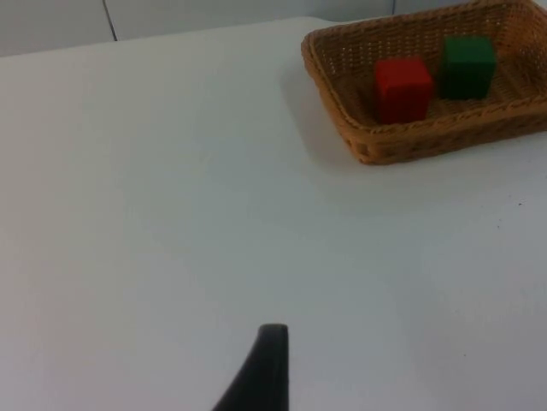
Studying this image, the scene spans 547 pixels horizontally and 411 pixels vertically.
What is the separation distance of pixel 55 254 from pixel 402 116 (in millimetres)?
377

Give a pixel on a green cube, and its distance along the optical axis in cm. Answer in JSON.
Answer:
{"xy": [466, 64], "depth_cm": 56.1}

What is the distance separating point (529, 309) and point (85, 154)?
1.532 feet

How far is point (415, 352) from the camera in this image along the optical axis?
41.8cm

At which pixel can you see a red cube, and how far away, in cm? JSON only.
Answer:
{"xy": [403, 88], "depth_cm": 53.8}

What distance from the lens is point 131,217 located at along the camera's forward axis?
0.520 meters

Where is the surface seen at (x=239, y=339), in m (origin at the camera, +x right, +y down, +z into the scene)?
(-0.031, 0.102, 0.431)

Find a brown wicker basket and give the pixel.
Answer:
(342,93)

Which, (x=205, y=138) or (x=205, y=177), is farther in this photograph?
(x=205, y=138)

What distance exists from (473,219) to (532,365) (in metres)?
0.146

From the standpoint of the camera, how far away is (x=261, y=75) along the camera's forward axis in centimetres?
66.4

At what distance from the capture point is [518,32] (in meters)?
0.632

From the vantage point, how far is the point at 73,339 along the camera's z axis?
1.428 ft

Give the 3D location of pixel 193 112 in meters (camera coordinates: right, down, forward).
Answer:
(-0.099, -0.121, 0.621)

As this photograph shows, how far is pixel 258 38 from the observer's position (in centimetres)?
71.8

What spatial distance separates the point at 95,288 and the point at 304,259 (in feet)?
0.617

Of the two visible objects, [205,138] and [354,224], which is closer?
[354,224]

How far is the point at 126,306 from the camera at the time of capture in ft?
1.489

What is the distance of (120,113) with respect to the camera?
0.625 metres

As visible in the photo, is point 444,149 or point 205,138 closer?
point 444,149
